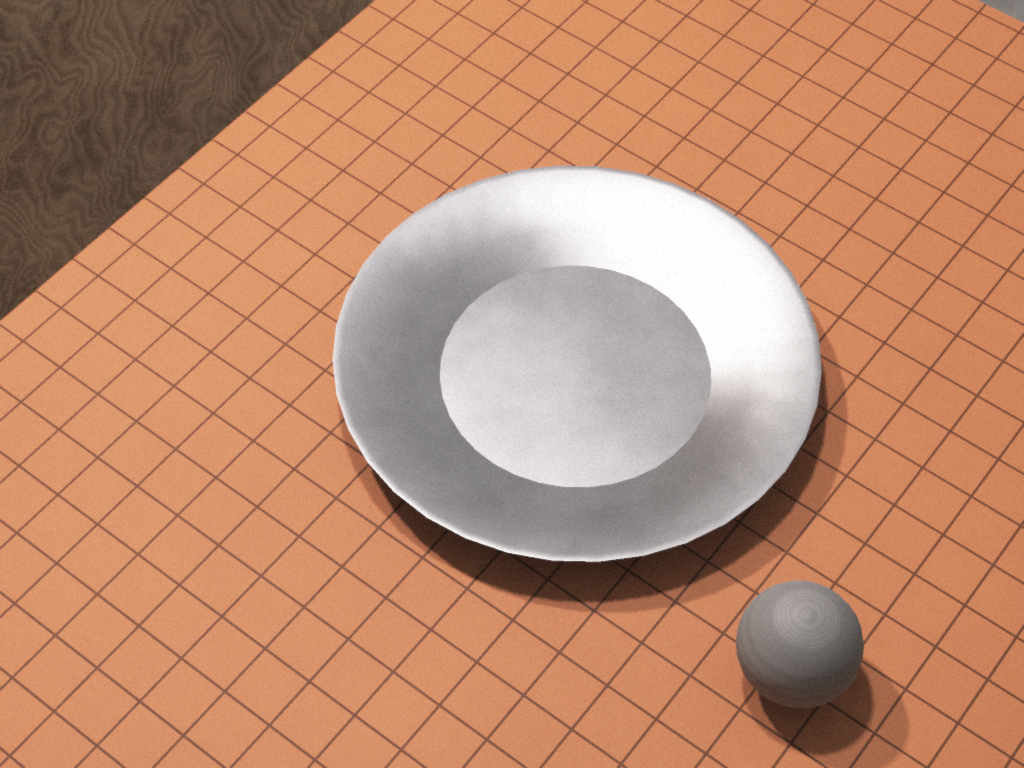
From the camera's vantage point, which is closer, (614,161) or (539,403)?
(539,403)

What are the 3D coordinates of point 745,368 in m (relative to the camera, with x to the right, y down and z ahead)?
(0.089, -0.006, 0.690)

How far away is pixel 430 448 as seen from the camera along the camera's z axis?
667 mm

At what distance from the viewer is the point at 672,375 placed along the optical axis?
695 millimetres

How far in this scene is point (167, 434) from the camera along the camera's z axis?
683 millimetres

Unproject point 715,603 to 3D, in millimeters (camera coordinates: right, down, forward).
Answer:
(73, 78, 643)

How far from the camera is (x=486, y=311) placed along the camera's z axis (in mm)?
712

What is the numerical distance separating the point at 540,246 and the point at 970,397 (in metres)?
0.18

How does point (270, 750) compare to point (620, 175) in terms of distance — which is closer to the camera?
point (270, 750)

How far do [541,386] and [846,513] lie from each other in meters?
0.12

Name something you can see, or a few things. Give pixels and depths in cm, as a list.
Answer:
- ball [799,644]: 58.9 cm

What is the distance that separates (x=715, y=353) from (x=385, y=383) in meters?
0.13

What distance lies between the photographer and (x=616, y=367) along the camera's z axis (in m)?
0.70

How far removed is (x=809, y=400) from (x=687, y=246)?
0.09 metres

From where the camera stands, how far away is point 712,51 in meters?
0.80

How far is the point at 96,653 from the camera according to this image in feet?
2.07

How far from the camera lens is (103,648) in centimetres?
63.2

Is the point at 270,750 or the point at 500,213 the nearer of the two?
the point at 270,750
